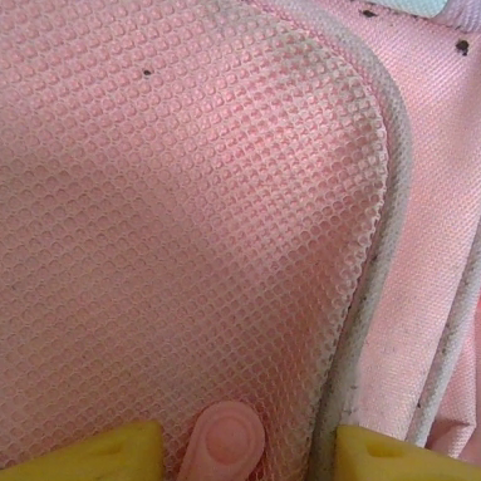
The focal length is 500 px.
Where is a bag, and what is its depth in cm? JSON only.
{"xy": [142, 191], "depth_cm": 8.3}
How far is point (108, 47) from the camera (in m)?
0.079
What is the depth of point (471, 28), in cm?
10.4
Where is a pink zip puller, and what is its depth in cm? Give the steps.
Pixel: (226, 447)
Edges: (190, 441), (257, 464)
Apparent span = √((257 - 190)² + (464 - 441)²) = 71 px
Physical span ≈ 1.2 cm
Depth = focal length × physical span / apparent span = 500 × 1.2 / 71 = 8.5 cm
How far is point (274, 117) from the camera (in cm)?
8.7
